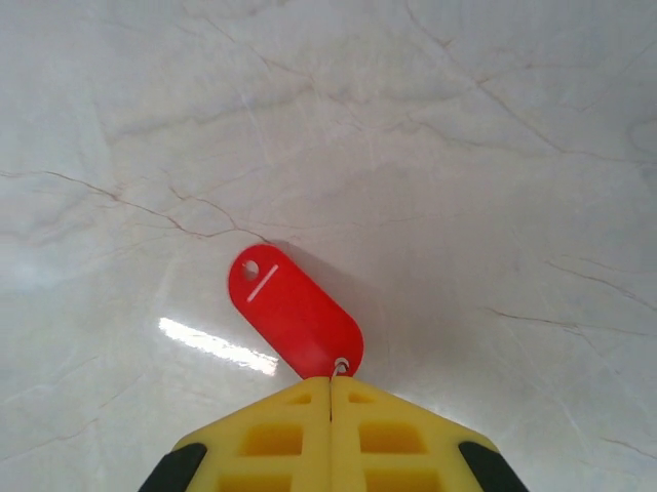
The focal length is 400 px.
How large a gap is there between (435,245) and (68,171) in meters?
0.116

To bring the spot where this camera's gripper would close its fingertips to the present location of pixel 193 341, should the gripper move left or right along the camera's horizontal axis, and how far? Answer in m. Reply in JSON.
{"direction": "left", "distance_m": 0.043}

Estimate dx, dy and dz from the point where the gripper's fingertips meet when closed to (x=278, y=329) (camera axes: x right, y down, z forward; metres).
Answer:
(-0.015, -0.011, 0.025)

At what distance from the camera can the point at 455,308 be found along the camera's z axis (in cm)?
11.8

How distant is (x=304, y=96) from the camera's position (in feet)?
0.385

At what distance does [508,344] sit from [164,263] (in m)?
0.106

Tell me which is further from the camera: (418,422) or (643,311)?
(643,311)

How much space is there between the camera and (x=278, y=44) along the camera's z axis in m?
0.117

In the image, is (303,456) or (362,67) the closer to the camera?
(303,456)

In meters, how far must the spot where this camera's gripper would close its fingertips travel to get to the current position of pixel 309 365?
0.024

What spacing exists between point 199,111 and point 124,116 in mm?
24

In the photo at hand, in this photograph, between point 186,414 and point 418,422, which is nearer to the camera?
point 418,422

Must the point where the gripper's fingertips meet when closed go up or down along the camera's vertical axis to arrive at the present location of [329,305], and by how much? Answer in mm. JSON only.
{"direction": "up", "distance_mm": 18}

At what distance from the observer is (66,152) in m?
0.126

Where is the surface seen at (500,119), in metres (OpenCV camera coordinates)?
(0.050, -0.036, 0.113)

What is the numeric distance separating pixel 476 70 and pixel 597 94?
0.110 ft

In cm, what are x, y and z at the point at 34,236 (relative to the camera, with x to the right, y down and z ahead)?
(-9.4, -0.4, 12.9)

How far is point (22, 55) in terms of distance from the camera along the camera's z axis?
12.5 cm

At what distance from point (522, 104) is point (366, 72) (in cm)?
4.4

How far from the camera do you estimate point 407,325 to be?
120mm

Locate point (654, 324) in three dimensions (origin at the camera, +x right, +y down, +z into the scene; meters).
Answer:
(0.094, 0.022, 0.113)

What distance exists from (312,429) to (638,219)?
0.106 metres

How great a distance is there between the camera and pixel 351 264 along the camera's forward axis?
120 millimetres

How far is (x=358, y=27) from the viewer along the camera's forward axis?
11.4 centimetres

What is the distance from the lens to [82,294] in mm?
129
